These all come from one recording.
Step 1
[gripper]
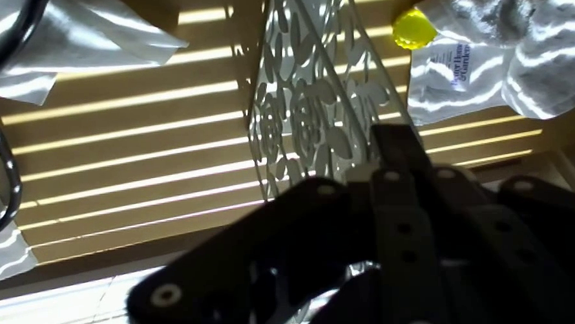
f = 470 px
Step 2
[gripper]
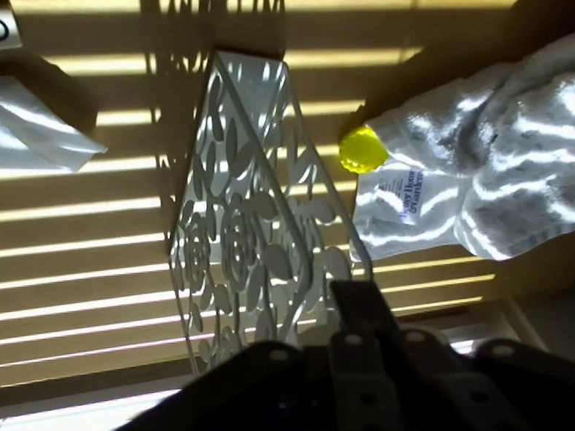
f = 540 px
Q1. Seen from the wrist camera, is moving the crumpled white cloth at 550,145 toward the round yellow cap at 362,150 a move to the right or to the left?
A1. left

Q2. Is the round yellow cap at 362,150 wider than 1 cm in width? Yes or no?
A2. Yes

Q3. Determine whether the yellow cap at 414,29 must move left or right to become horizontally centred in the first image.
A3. left

